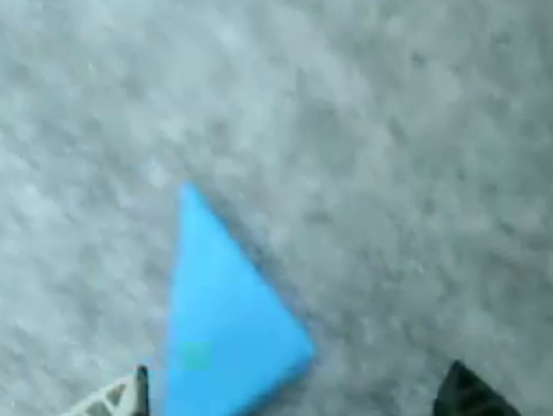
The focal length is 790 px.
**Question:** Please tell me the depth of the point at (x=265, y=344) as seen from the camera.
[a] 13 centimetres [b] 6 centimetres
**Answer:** [a] 13 centimetres

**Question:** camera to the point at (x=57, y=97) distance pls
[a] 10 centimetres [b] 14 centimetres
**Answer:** [b] 14 centimetres

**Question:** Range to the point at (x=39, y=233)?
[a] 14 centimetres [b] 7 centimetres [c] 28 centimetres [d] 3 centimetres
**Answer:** [a] 14 centimetres

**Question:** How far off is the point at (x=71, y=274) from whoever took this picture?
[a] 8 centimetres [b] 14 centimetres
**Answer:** [b] 14 centimetres

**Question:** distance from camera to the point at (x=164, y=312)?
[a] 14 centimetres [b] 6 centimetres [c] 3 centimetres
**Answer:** [a] 14 centimetres

